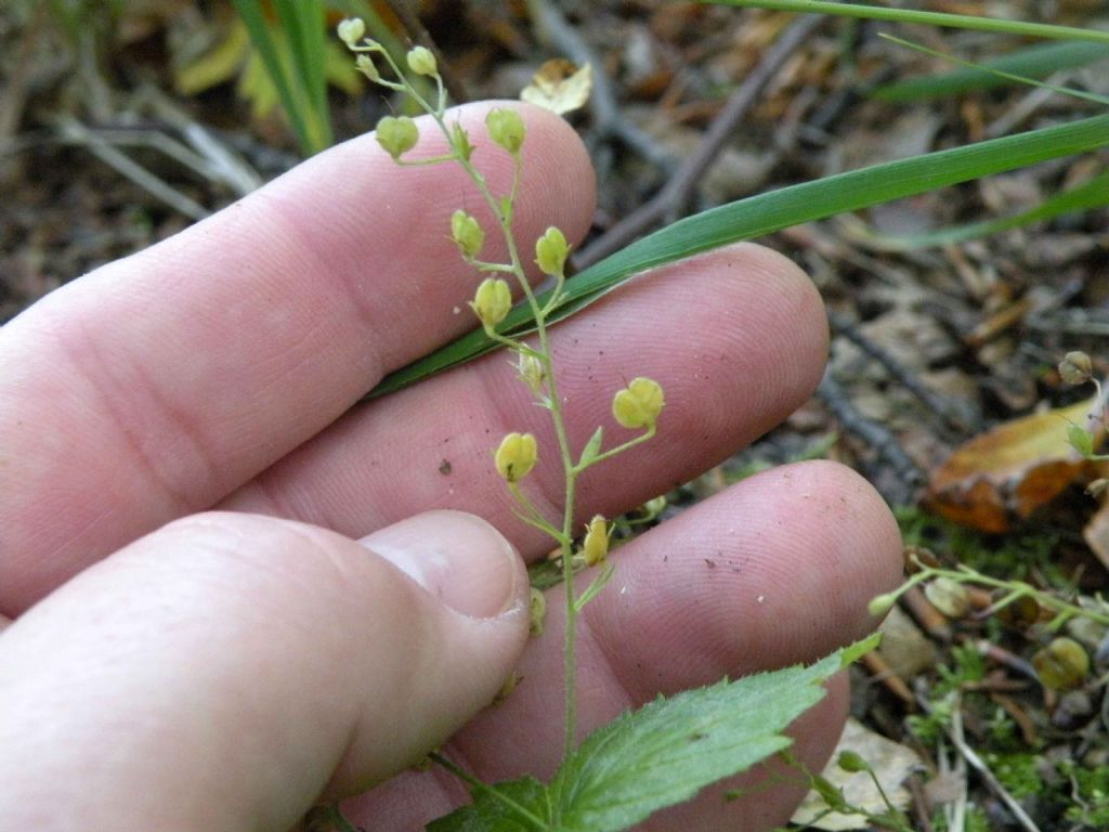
(1) Which one is deeper in the image, the thin twig at (x=705, y=150) or the second plant sprig at (x=526, y=353)?
Solution: the thin twig
(2) What's the distance from my viewpoint to the pale yellow withered leaf at (x=559, y=87)?
Solution: 23.1 cm
(3) Work out how far the dry brown leaf at (x=1009, y=470) is from the pale yellow withered leaf at (x=559, y=87).
Solution: 8.1 cm
(4) how much further back is point (x=609, y=23) compared to point (x=283, y=260)
Solution: 16.8 cm
(5) Which is nearer to the camera, would you say: point (x=649, y=96) or point (x=404, y=360)?
Solution: point (x=404, y=360)
(6) camera to the dry brown leaf at (x=1009, y=470) distance pls
Solution: 23.9 cm
(7) Kindly provide the distance between the thin twig at (x=705, y=150) and point (x=404, y=360).
Solution: 8.6 cm
